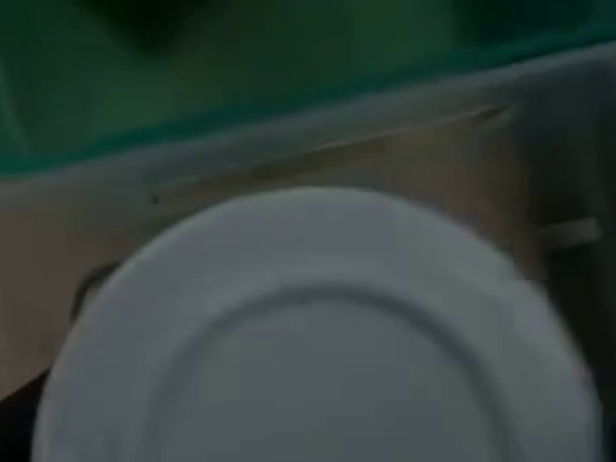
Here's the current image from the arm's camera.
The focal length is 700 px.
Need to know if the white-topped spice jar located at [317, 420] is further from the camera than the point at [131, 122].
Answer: no
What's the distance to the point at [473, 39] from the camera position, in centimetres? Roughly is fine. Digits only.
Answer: 18
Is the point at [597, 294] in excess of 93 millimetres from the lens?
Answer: yes
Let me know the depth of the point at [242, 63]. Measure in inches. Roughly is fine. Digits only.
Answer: 7
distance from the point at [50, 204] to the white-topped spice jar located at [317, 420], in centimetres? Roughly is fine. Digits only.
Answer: 12
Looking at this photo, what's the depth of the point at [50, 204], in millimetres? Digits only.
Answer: 158
